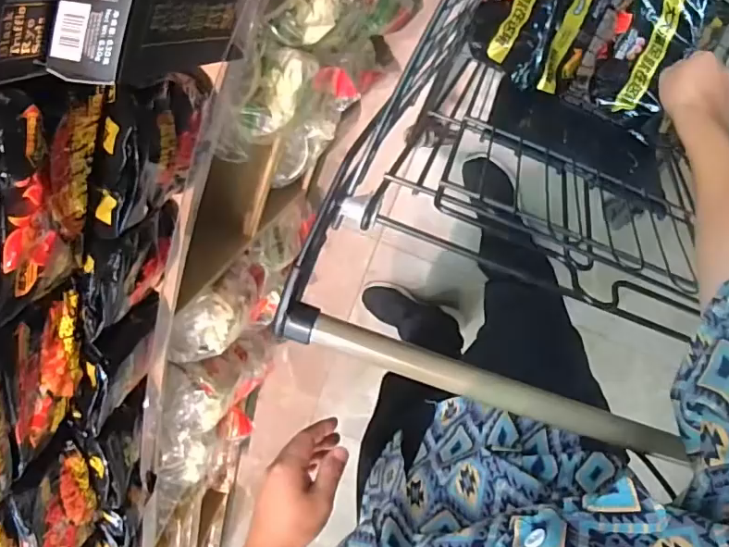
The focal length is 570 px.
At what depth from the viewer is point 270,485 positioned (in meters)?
0.500

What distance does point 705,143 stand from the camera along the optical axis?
427 millimetres

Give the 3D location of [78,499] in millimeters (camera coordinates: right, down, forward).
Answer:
(-362, 259, 594)

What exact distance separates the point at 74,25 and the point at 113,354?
1.162 ft

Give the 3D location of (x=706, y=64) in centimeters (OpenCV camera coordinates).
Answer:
(33.5, -22.6, 47.8)

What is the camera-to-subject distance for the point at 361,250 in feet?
4.695

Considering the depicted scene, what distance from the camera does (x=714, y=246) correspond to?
0.380m

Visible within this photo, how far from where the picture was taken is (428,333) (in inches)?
50.90

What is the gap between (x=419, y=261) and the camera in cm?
140.5

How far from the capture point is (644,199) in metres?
0.557

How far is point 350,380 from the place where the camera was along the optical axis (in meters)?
1.622

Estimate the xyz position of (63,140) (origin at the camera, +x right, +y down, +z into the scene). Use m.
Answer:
(-0.235, -0.105, 0.387)

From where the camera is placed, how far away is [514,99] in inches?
25.36
